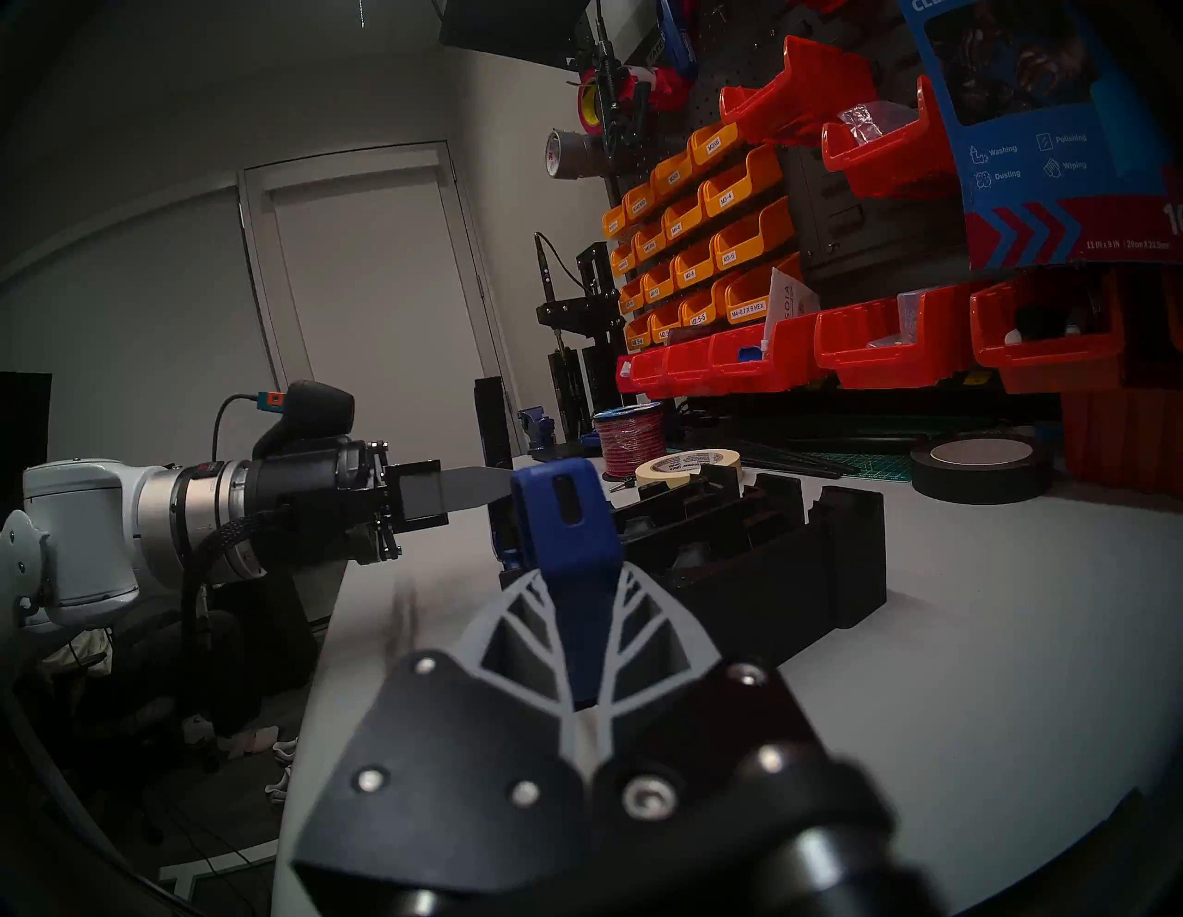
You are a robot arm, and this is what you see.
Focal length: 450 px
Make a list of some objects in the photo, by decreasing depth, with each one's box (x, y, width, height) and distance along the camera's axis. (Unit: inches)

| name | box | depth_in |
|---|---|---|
| white door | [246, 147, 254, 320] | 84.4 |
| red plastic bin | [616, 354, 26, 40] | 31.5 |
| orange plastic bin | [671, 239, 44, 50] | 28.0 |
| red plastic bin | [666, 336, 49, 60] | 24.7 |
| orange plastic bin | [711, 197, 83, 75] | 24.3 |
| red wire spool | [593, 402, 73, 78] | 22.1 |
| beige masking tape roll | [636, 449, 104, 40] | 21.0 |
| orange plastic bin | [701, 144, 81, 75] | 20.8 |
| red plastic bin | [709, 313, 118, 81] | 17.9 |
| green cutting mat | [805, 452, 106, 30] | 15.8 |
| red plastic bin | [720, 36, 158, 111] | 14.1 |
| red plastic bin | [814, 283, 171, 106] | 12.2 |
| red plastic bin | [821, 75, 139, 124] | 11.4 |
| black tape roll | [911, 433, 141, 72] | 10.9 |

